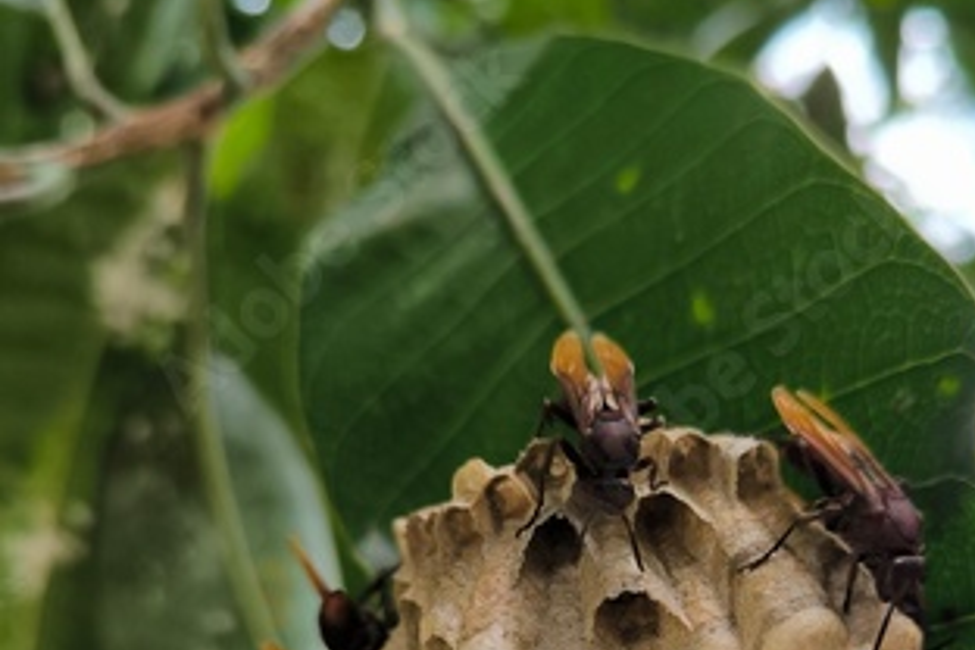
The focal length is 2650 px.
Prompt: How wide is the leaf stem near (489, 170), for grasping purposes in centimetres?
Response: Best guess: 0.2 cm.

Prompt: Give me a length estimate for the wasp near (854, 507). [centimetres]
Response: Probably 1.9 cm.

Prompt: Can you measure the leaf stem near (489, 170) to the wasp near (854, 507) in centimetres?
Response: Approximately 6.1 cm.

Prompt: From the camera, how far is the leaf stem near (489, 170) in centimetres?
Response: That's 22.9 cm.

